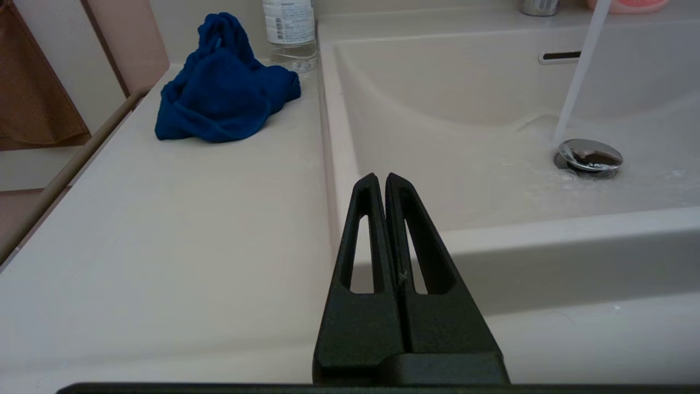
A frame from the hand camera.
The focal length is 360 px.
**Question:** Is the point at column 44, row 57 more in the foreground than the cream counter at column 164, row 219?
A. No
B. Yes
**Answer:** A

**Question:** In this picture, how far from the camera is the crumpled dark blue towel at column 221, row 90?
A. 16.1 cm
B. 74.2 cm
C. 7.5 cm
D. 34.6 cm
**Answer:** D

**Question:** For the point at column 87, row 96 and the drain plug at column 590, row 156, which is farther from the camera?
A. the drain plug at column 590, row 156
B. the point at column 87, row 96
**Answer:** B

**Question:** I'd like to know which is nearer the camera: the point at column 281, row 339 or the sink basin at column 465, row 110.
A. the point at column 281, row 339
B. the sink basin at column 465, row 110
**Answer:** A

**Question:** Depth of the point at column 615, row 175 from the viewer?
A. 208.7 cm
B. 69.8 cm
C. 120.6 cm
D. 40.3 cm
**Answer:** D

